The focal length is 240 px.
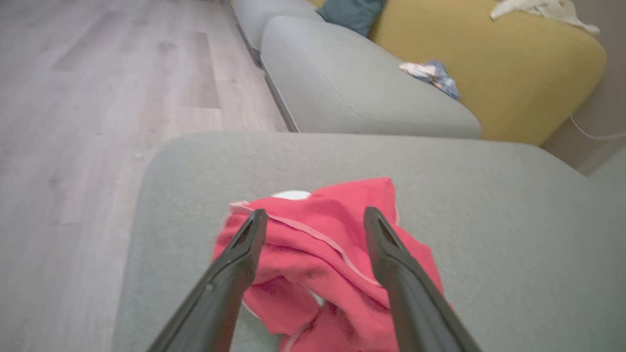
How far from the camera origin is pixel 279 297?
0.545 ft

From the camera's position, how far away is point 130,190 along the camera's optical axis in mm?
696

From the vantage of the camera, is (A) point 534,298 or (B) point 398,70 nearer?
(A) point 534,298

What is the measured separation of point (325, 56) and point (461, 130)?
1.739 feet

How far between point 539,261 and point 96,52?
6.272 ft

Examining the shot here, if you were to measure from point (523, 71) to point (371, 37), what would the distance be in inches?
32.60

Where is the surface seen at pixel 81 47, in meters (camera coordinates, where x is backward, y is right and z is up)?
(-1.259, -1.249, 0.694)

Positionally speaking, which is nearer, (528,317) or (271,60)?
(528,317)

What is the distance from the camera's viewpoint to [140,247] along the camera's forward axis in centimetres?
24.8

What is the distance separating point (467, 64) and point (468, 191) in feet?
2.328

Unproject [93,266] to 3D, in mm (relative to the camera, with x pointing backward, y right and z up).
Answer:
(-529, -492, -204)

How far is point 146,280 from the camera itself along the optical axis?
222 mm

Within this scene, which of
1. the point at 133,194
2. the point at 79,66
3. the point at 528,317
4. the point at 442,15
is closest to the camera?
the point at 528,317

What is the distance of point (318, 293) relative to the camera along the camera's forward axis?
0.145 m

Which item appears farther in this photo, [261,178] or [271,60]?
[271,60]

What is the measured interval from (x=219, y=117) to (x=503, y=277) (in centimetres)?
107.9

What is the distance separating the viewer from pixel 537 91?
2.379 feet

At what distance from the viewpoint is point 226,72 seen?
143.0 cm

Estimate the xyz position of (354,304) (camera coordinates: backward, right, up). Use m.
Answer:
(-0.140, 0.025, -0.075)

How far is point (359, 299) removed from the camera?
5.58 inches

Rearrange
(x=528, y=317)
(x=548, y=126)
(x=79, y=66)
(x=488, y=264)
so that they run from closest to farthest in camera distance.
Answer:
(x=528, y=317), (x=488, y=264), (x=548, y=126), (x=79, y=66)

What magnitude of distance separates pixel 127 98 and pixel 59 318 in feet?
2.918

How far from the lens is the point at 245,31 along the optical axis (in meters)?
1.675
